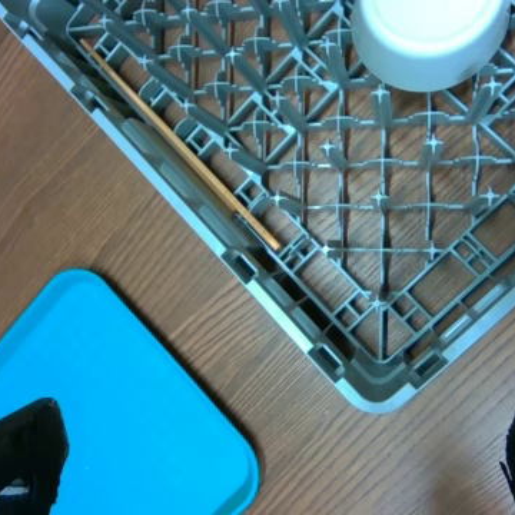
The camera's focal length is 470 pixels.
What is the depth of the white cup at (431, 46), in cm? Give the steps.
Real size ≈ 10.4 cm
Opposite edges: (355, 46), (499, 46)
Apparent size = 499 − 355 = 144 px
Depth = focal length × real size / apparent size = 470 × 10.4 / 144 = 33.9 cm
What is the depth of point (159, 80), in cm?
41.9
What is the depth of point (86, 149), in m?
0.49
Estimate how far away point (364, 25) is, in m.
0.33
